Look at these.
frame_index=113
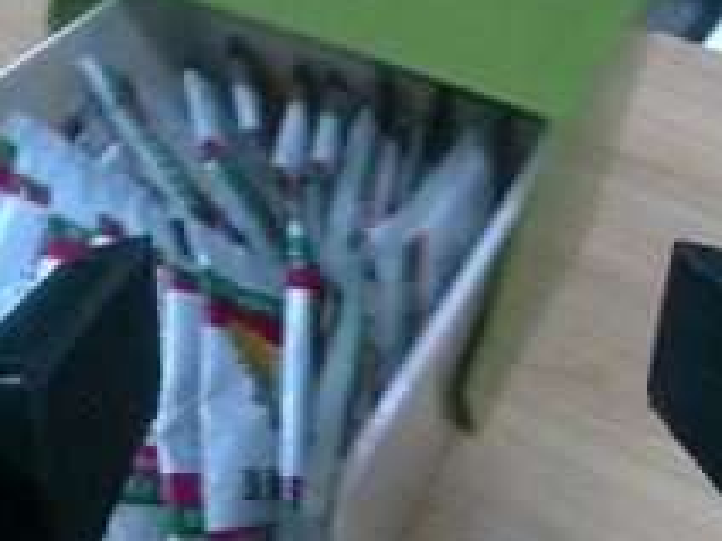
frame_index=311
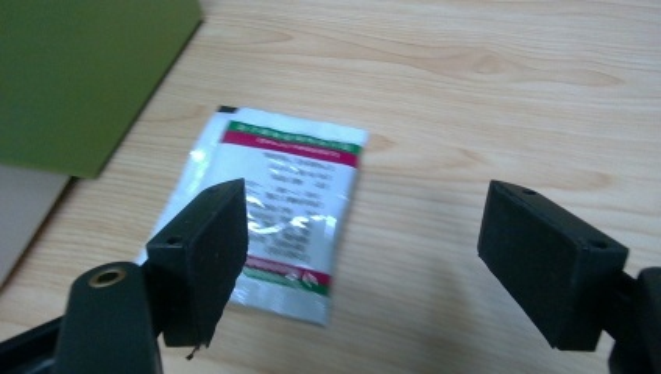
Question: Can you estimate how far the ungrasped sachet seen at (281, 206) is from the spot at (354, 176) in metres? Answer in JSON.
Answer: {"answer_m": 0.031}

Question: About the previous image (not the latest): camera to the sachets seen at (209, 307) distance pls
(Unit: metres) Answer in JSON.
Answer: {"answer_m": 0.167}

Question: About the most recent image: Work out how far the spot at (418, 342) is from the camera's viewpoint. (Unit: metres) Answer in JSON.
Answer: {"answer_m": 0.106}

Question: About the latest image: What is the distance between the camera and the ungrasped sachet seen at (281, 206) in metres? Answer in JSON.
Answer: {"answer_m": 0.126}

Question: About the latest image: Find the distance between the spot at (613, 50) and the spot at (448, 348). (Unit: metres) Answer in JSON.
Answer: {"answer_m": 0.168}

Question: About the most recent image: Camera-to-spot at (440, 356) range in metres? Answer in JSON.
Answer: {"answer_m": 0.104}

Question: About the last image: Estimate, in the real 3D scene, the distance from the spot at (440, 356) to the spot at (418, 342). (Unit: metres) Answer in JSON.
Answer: {"answer_m": 0.007}

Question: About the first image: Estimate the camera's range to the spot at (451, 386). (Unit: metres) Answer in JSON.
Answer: {"answer_m": 0.185}

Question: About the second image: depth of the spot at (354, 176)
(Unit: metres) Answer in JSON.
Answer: {"answer_m": 0.135}

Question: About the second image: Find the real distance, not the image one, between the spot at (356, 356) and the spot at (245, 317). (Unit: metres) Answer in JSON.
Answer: {"answer_m": 0.039}

